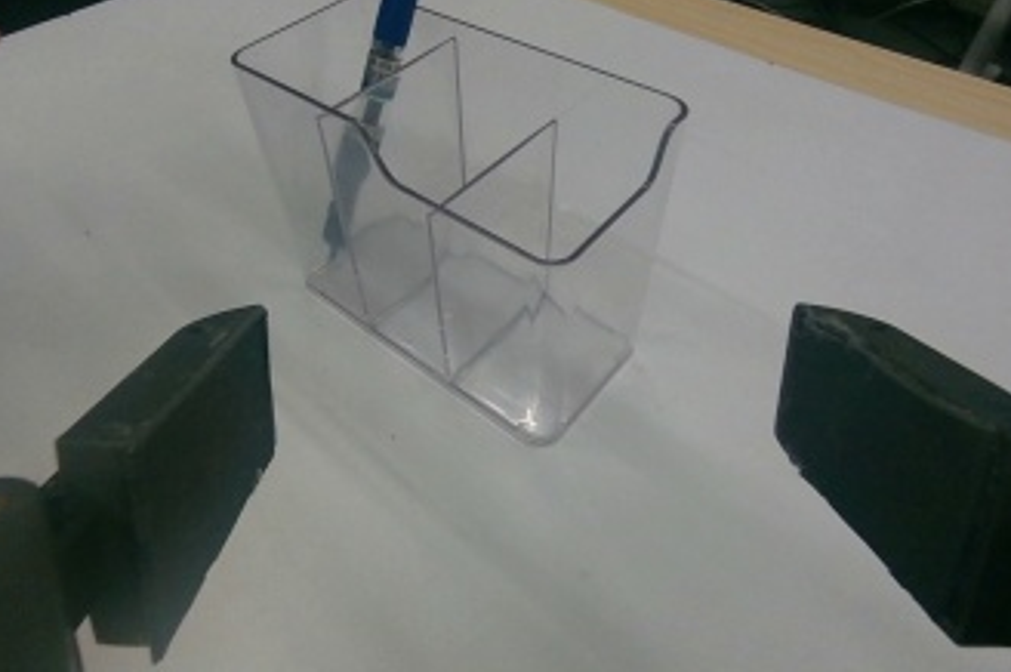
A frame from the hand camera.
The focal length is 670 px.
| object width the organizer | 133 mm. |
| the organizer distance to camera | 168 mm. |
